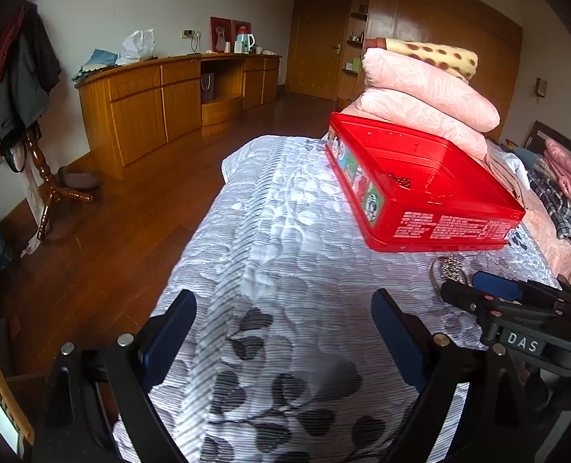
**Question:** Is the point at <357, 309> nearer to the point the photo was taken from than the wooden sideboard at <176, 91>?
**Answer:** yep

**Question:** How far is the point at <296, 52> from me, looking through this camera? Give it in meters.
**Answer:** 3.13 m or so.

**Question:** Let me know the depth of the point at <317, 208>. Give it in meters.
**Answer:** Around 0.24 m.

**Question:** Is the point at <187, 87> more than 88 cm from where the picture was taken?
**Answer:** yep

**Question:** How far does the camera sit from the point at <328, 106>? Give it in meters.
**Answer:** It's about 3.02 m away.

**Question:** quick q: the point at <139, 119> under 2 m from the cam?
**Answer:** yep

